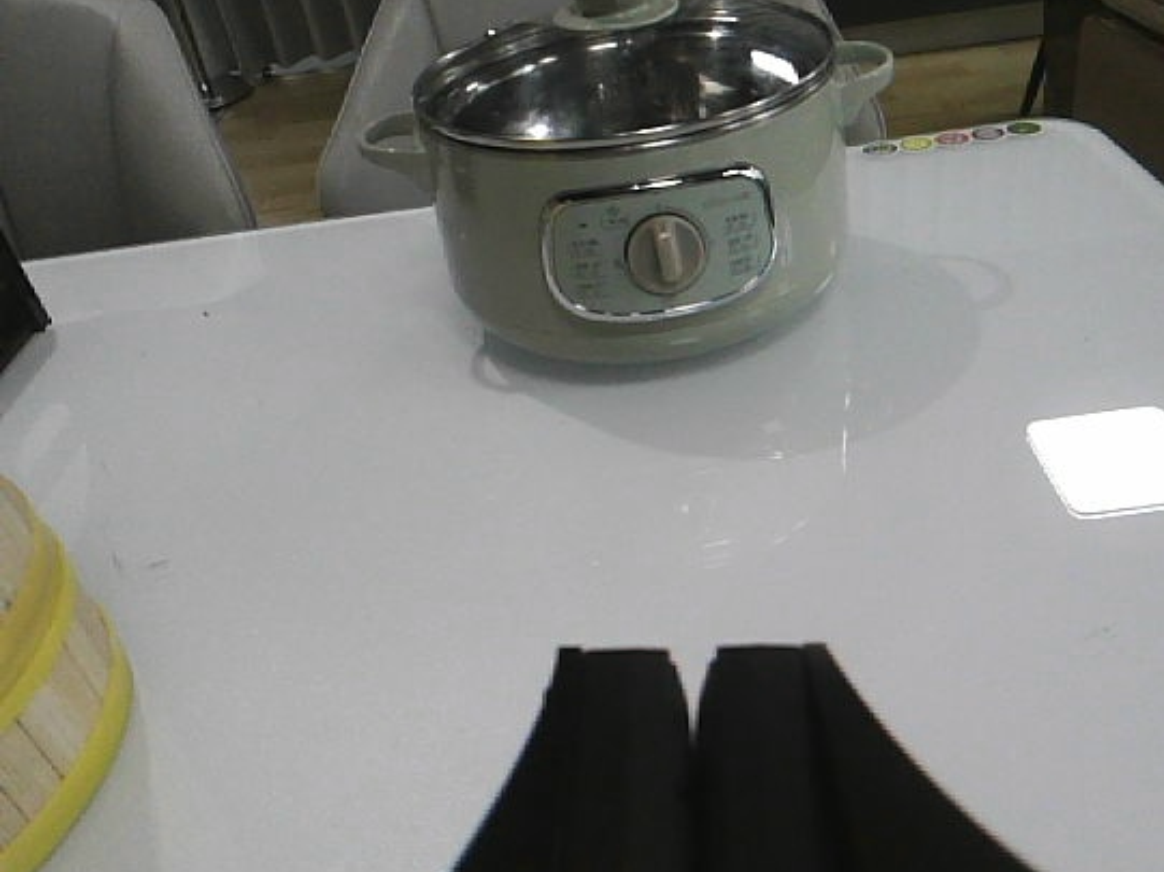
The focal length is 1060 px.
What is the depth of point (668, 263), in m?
0.527
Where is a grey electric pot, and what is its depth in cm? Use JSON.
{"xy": [629, 158], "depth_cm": 51.0}
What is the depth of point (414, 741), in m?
0.409
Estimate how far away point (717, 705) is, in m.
0.106
